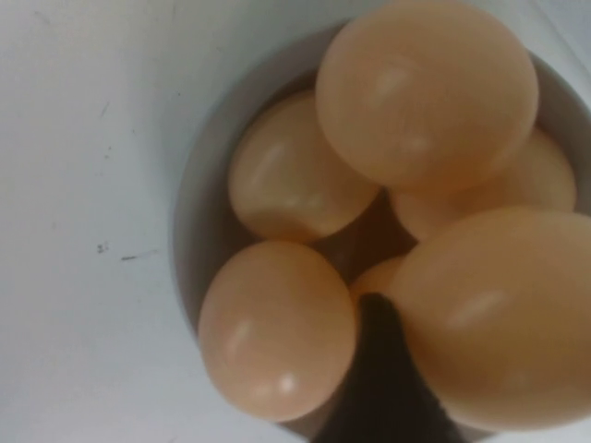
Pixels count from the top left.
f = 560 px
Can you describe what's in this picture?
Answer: Several brownish-orange eggs are piled in a round grey bowl on a pale, marked surface, with a blurry dark shape at the bottom edge.
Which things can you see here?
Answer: I can see eggs, a round bowl, a pale surface and a blurry dark object at the bottom edge.
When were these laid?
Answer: Can't tell from the photo.
From this vantage point, how far off is the egg near (495, 324) in inches?
Answer: Approx. 4.0 inches
Depth reading at the surface at (557, 61) in inches?
Answer: Approx. 6.9 inches
How much more depth does the surface at (162, 45) have than the surface at (212, 337) in inches?
Answer: Approx. 2.4 inches
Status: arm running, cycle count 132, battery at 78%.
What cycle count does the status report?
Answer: The cycle count is 132.
what is distance between the surface at (212, 337) and the egg near (495, 324)
Measure in inches.
Answer: Approx. 2.8 inches
